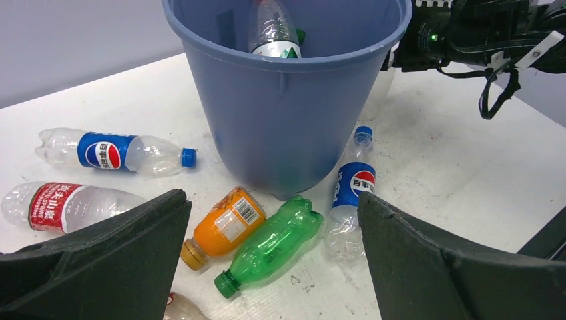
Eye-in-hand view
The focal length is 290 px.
<question>which direction does the green bottle at [271, 245] need to be dragged to reach the Pepsi bottle at [144, 155], right or left?</question>
<answer>Left</answer>
<question>Which side of the image would the orange juice bottle at [234, 218] move toward on its way to the Pepsi bottle at [144, 155], the left or the right?</question>
<answer>Left</answer>
<question>Picture-wise, does getting the green bottle at [271, 245] to the Pepsi bottle at [144, 155] require moving it down or up?</question>
<answer>Up</answer>
